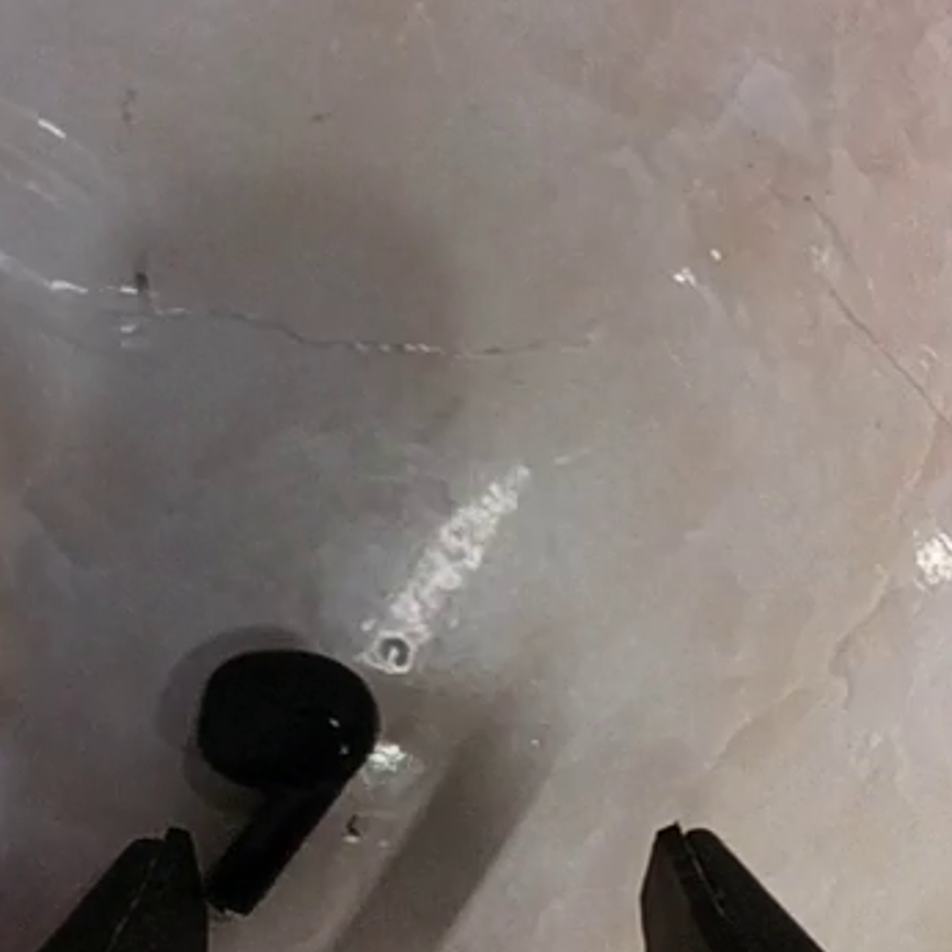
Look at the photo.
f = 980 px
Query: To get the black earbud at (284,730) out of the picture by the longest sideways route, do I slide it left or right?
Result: Right
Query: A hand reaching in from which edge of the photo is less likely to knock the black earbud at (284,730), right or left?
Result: Right
